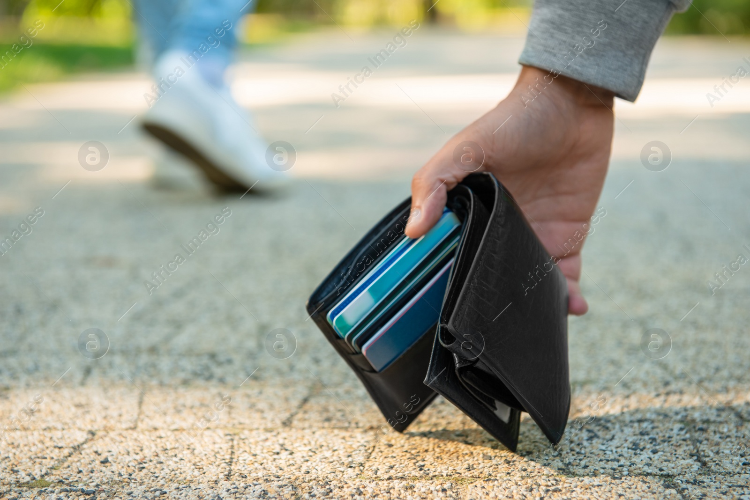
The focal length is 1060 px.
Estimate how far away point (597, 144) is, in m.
0.530
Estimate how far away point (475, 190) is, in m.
0.472
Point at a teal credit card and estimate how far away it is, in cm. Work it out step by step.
Position in the image: (389, 275)
Edge pixels: (331, 325), (455, 216)
Size in the image = √((455 − 331)² + (325 − 216)²) = 165 px
Real size ≈ 7.1 cm
Distance = focal length × real size ÷ size in the image = 1060 × 7.1 ÷ 165 = 45.6 cm
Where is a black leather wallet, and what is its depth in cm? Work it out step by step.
Position in the image: (474, 323)
Edge pixels: (408, 200), (553, 442)
Size in the image = √((553 − 408)² + (442 − 200)²) = 282 px
Real size ≈ 11.9 cm
Distance = focal length × real size ÷ size in the image = 1060 × 11.9 ÷ 282 = 44.7 cm
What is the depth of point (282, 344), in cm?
62.4
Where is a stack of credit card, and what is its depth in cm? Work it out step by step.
Position in the image: (398, 295)
Edge pixels: (355, 352), (458, 220)
Size in the image = √((458 − 355)² + (352 − 220)²) = 167 px
Real size ≈ 7.3 cm
Distance = focal length × real size ÷ size in the image = 1060 × 7.3 ÷ 167 = 46.3 cm
